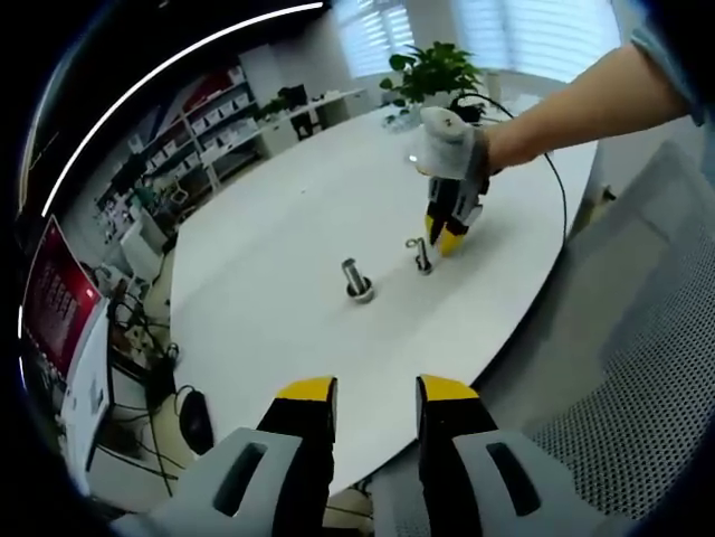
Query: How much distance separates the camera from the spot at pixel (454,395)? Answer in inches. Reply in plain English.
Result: Estimated at 3.4 inches.
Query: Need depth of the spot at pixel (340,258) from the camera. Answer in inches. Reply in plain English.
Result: I'd estimate 15.8 inches.
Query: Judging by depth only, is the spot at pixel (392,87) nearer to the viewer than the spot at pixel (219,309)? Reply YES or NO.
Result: NO.
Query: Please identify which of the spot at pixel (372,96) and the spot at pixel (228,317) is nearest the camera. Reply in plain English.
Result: The nearer one is the spot at pixel (228,317).
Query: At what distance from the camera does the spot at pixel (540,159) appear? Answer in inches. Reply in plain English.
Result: It's about 18.9 inches away.
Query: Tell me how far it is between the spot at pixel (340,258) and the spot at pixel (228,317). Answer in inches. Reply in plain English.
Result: Approximately 9.5 inches.
